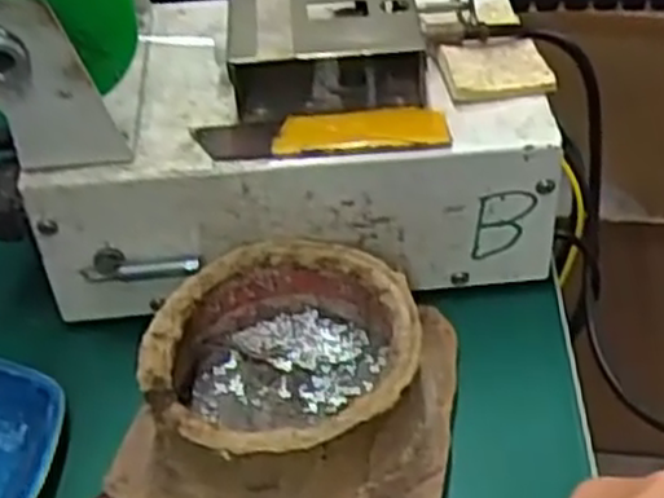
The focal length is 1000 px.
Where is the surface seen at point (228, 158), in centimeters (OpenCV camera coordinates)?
(-3.3, -2.9, 32.6)

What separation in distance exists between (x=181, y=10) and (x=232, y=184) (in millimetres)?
106

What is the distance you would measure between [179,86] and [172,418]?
12.7cm

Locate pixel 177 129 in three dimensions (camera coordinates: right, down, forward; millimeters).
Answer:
(-52, -40, 342)

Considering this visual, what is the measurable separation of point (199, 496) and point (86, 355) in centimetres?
8.2

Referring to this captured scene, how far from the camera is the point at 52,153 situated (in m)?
0.324

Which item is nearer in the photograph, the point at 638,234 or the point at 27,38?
the point at 27,38

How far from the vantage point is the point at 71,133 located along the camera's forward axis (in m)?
0.320

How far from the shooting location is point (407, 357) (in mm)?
303

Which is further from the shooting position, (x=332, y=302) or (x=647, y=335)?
(x=647, y=335)

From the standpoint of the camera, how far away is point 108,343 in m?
0.370

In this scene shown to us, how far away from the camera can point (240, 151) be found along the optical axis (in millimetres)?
327

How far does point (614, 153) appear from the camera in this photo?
52.62 inches

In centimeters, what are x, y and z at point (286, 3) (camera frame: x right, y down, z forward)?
(-1.6, -8.6, 34.8)

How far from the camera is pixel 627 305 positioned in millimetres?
985

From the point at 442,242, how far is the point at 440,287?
0.023 m

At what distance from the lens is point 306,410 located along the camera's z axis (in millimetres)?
332

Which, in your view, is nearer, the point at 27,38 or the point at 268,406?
the point at 27,38

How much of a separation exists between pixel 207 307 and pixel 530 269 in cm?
11.8

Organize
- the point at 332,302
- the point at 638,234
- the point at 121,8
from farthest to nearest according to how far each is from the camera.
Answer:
the point at 638,234, the point at 332,302, the point at 121,8

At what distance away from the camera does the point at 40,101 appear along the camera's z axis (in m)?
0.313

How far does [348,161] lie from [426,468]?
0.101 meters

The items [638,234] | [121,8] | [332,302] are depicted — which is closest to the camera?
[121,8]
